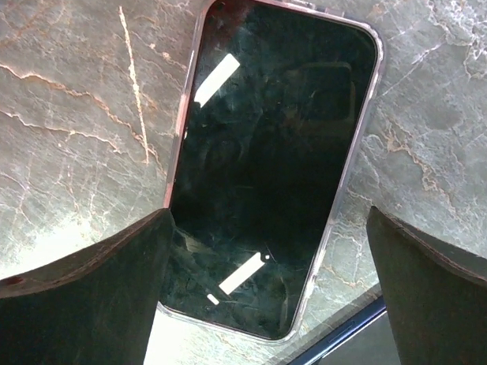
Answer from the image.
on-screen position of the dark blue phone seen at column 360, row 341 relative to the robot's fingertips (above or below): Below.
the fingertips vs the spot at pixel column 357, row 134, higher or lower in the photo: Lower.
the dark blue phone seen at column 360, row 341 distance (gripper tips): 8 cm.
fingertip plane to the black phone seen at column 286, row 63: 4 cm.
